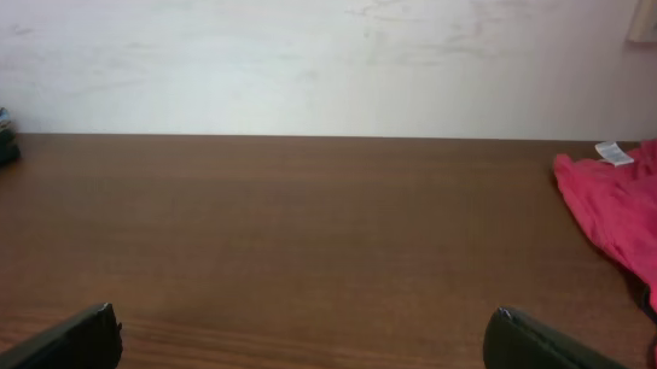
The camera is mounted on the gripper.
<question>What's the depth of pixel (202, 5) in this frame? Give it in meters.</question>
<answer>About 0.540 meters.</answer>
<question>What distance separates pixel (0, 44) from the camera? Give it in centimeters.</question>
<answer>About 58.9 centimeters.</answer>
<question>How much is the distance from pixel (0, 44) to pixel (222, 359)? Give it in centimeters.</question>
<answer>About 65.4 centimeters.</answer>
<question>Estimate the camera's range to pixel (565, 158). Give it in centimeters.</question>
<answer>About 51.2 centimeters.</answer>
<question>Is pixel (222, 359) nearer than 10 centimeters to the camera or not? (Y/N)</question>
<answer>N.</answer>
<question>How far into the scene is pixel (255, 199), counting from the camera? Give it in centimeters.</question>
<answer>About 46.2 centimeters.</answer>
